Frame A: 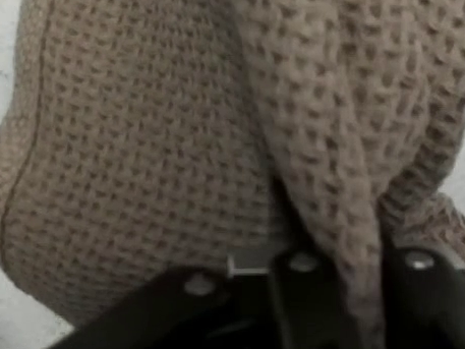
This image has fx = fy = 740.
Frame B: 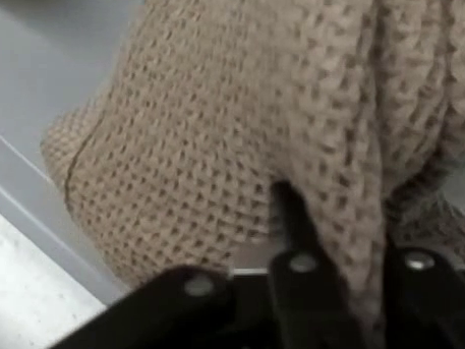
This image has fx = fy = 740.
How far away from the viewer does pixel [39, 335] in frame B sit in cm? 36.4
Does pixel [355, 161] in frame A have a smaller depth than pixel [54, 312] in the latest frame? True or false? true
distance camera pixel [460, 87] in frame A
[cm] 14.7
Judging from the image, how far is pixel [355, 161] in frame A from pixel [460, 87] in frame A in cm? 3.2
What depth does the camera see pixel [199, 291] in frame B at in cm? 11.8
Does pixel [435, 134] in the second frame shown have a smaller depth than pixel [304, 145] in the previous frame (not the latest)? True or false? false
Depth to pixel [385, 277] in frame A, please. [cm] 12.9
